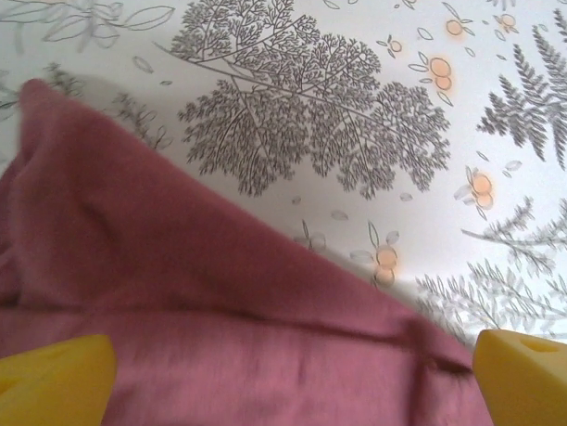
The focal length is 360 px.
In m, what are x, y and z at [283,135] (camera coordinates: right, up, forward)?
(0.000, 0.033, 0.153)

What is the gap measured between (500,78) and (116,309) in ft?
0.67

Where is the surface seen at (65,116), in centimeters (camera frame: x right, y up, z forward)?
(-7.3, 3.2, 12.1)

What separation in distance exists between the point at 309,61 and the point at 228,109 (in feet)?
0.14

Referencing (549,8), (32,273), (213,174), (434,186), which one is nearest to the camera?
(32,273)

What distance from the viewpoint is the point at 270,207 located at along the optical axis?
0.484ft

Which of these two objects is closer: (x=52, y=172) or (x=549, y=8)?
(x=52, y=172)

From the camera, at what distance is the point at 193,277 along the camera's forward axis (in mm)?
127

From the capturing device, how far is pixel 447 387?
0.464ft

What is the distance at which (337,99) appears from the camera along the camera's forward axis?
0.16 meters

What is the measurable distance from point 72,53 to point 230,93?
61 millimetres

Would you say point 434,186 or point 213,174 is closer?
point 213,174

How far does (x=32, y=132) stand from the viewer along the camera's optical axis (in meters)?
0.12

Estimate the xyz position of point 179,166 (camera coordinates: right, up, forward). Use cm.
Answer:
(-4.1, 1.8, 14.2)

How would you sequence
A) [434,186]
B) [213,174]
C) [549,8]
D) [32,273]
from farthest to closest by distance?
1. [549,8]
2. [434,186]
3. [213,174]
4. [32,273]

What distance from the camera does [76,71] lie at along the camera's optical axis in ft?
0.45

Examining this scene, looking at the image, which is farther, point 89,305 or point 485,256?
point 485,256

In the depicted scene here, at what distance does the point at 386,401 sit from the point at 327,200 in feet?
0.27

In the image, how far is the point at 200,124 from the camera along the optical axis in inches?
5.74

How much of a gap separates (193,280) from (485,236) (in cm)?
13.4

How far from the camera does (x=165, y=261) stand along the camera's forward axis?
0.411 feet

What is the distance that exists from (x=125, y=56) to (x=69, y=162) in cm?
5.2

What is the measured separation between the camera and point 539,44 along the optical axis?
0.19 metres
